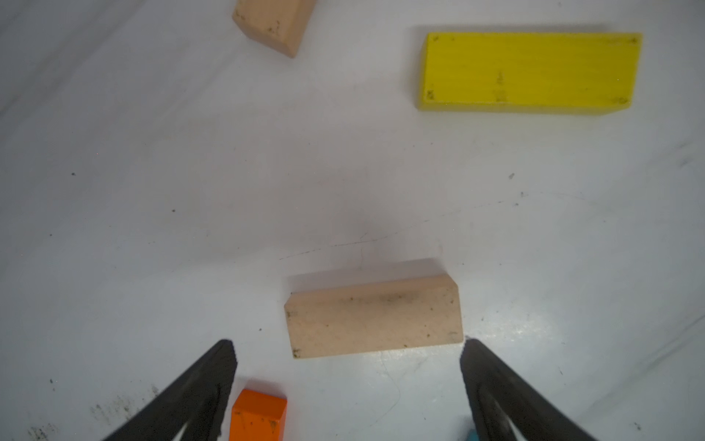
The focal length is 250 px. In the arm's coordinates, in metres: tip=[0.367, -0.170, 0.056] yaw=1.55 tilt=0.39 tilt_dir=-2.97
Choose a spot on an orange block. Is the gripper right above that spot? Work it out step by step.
Orange block: pixel (258, 418)
Where the gripper would land: (354, 315)
Offset right in the picture ~ -0.054 m
Offset up in the picture ~ -0.058 m
Picture right, in the arm's axes = (cos(yaw), sin(yaw)) = (cos(1.55), sin(1.55)) = (0.021, 1.000)
Picture up, in the arm's axes = (-sin(yaw), cos(yaw)) = (-1.000, 0.021)
Move = offset right * picture right + offset up * picture up = -0.054 * (0.021, 1.000) + (-0.058) * (-1.000, 0.021) = (0.057, -0.055) m
Goal = tip + move = (0.367, -0.170) + (0.057, -0.055) = (0.424, -0.225) m
Distance to move = sqrt(0.057**2 + (-0.055)**2) = 0.079 m
Lined up (within 0.02 m)? 0.079 >= 0.02, so no
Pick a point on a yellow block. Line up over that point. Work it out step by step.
Yellow block: pixel (485, 72)
Where the gripper would land: (354, 315)
Offset right in the picture ~ 0.059 m
Offset up in the picture ~ 0.107 m
Picture right, in the arm's axes = (cos(yaw), sin(yaw)) = (cos(1.55), sin(1.55)) = (0.021, 1.000)
Picture up, in the arm's axes = (-sin(yaw), cos(yaw)) = (-1.000, 0.021)
Move = offset right * picture right + offset up * picture up = 0.059 * (0.021, 1.000) + 0.107 * (-1.000, 0.021) = (-0.106, 0.061) m
Goal = tip + move = (0.367, -0.170) + (-0.106, 0.061) = (0.261, -0.109) m
Distance to move = sqrt((-0.106)**2 + 0.061**2) = 0.122 m
Lined up before the move (within 0.02 m)? 0.122 >= 0.02, so no
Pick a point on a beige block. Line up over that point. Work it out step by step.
Beige block: pixel (400, 314)
Where the gripper would land: (354, 315)
Offset right in the picture ~ 0.023 m
Offset up in the picture ~ 0.001 m
Picture right, in the arm's axes = (cos(yaw), sin(yaw)) = (cos(1.55), sin(1.55)) = (0.021, 1.000)
Picture up, in the arm's axes = (-sin(yaw), cos(yaw)) = (-1.000, 0.021)
Move = offset right * picture right + offset up * picture up = 0.023 * (0.021, 1.000) + 0.001 * (-1.000, 0.021) = (-0.001, 0.023) m
Goal = tip + move = (0.367, -0.170) + (-0.001, 0.023) = (0.366, -0.147) m
Distance to move = sqrt((-0.001)**2 + 0.023**2) = 0.023 m
Lined up before the move (within 0.02 m)? 0.023 >= 0.02, so no
